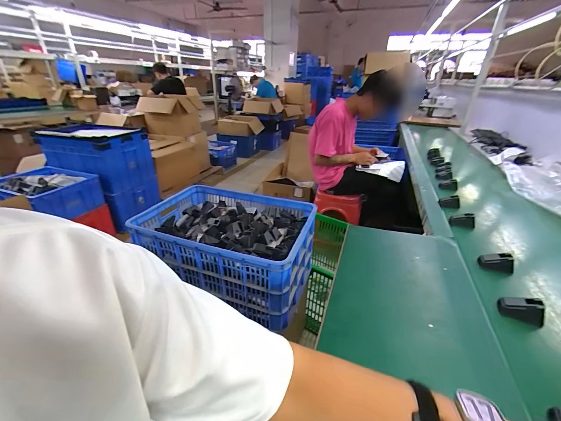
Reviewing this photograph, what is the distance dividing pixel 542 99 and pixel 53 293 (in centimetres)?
248.6

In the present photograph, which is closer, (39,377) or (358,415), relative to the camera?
(39,377)

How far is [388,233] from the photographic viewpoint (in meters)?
0.765

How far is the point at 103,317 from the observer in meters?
0.164

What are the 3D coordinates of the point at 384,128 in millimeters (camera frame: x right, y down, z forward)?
(1022, -799, 2505)

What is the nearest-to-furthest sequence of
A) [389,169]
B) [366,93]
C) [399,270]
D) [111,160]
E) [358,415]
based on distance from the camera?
[358,415]
[399,270]
[366,93]
[389,169]
[111,160]

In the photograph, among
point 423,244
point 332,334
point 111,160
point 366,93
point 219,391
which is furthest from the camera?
point 111,160

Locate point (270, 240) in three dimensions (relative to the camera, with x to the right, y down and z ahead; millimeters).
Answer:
(-34, 100, 863)

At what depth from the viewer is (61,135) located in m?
1.995

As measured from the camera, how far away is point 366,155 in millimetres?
1562

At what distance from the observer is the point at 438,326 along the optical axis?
1.561 feet

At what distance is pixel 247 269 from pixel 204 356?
0.554 metres

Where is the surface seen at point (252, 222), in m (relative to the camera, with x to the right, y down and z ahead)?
(-0.106, 0.047, 0.971)

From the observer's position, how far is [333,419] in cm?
27.4

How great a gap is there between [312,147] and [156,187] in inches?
59.02

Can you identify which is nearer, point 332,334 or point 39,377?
point 39,377

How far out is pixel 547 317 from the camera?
1.628 feet

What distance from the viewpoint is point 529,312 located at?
49.1 cm

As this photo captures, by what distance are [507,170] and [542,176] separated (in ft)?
0.431

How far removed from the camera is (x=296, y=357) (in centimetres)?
30.6

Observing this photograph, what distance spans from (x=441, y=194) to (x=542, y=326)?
66.8cm

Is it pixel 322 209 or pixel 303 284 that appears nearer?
pixel 303 284

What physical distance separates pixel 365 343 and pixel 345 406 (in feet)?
0.691
